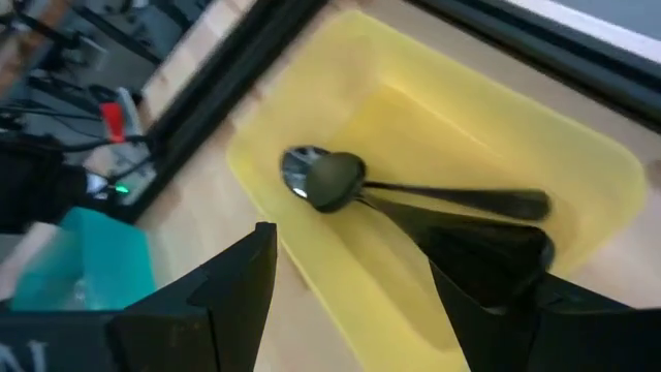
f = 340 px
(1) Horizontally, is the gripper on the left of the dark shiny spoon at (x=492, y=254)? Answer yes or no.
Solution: Yes
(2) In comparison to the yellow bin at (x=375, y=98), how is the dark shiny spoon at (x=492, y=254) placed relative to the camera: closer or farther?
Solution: closer
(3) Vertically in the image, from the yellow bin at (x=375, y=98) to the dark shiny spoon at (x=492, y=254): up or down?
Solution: down
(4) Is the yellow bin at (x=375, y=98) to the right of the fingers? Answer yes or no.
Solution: Yes
